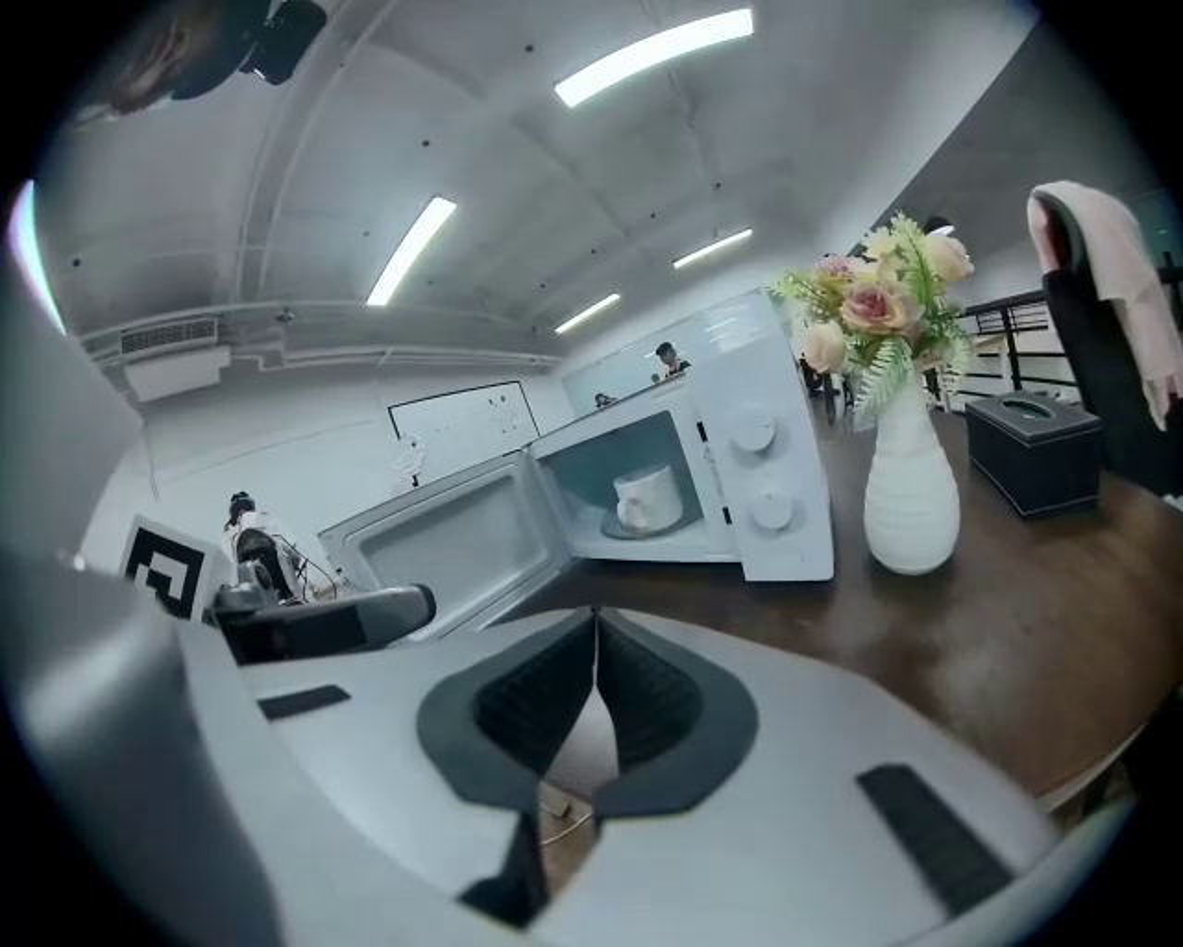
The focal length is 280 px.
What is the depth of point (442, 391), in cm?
362.3
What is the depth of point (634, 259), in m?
4.266
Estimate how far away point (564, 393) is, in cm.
592.8
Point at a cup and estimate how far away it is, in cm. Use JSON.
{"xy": [644, 494], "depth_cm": 40.7}
